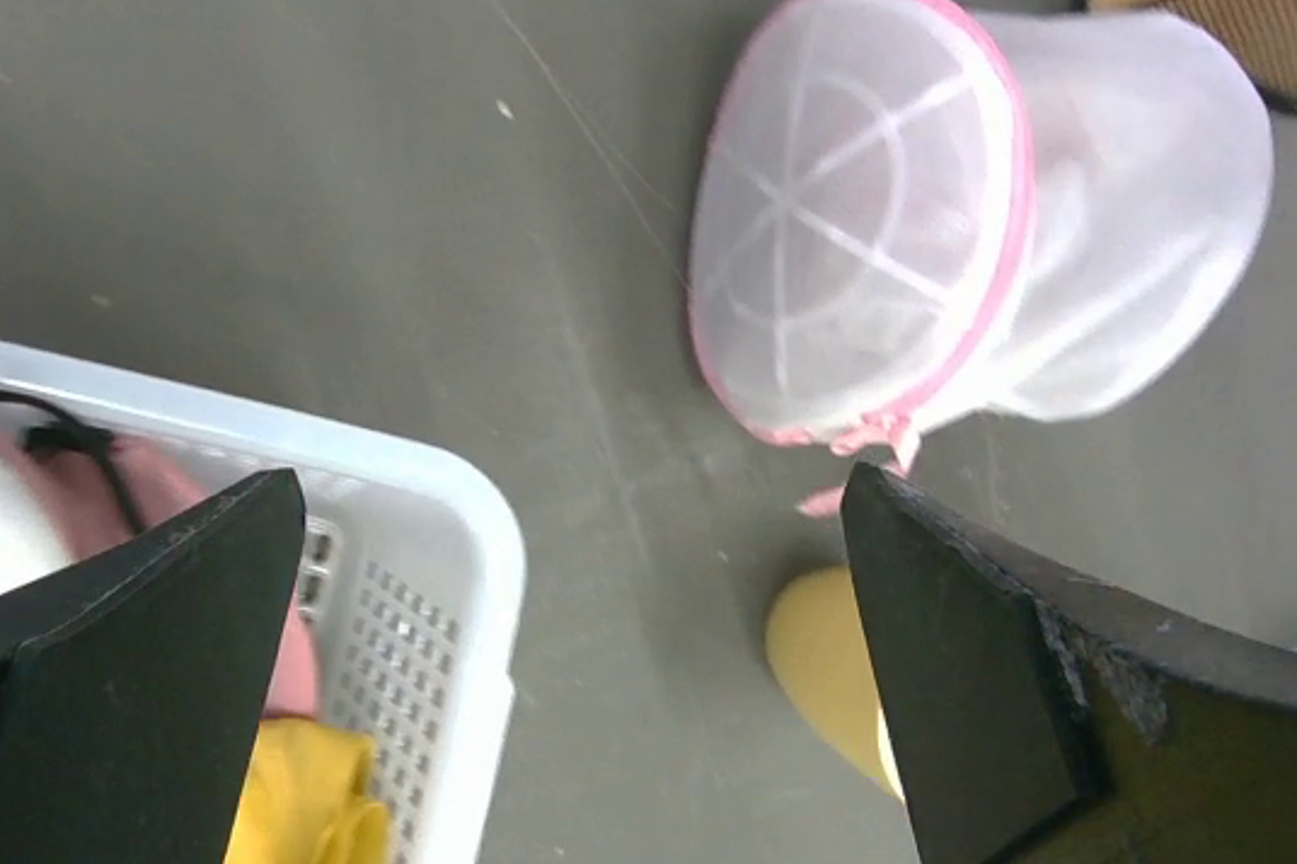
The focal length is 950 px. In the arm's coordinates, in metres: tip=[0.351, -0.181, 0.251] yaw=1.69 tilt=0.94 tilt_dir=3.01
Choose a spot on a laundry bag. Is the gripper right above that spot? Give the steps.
Laundry bag: at (966, 214)
Going straight down, the gripper lands at: (433, 452)
Error right in the image: about 0.164 m
Error up in the image: about 0.072 m
Image right, in the arm's axes = (cos(yaw), sin(yaw)) = (cos(1.69), sin(1.69)) = (-0.119, 0.993)
Image up, in the arm's axes = (-sin(yaw), cos(yaw)) = (-0.993, -0.119)
Move = error right * image right + error up * image up = 0.164 * (-0.119, 0.993) + 0.072 * (-0.993, -0.119) = (-0.091, 0.154) m
Target = tip + move = (0.351, -0.181) + (-0.091, 0.154) = (0.260, -0.027) m
Length of the move = sqrt((-0.091)^2 + 0.154^2) = 0.179 m
Lined up (within 0.02 m)? 0.179 >= 0.02, so no
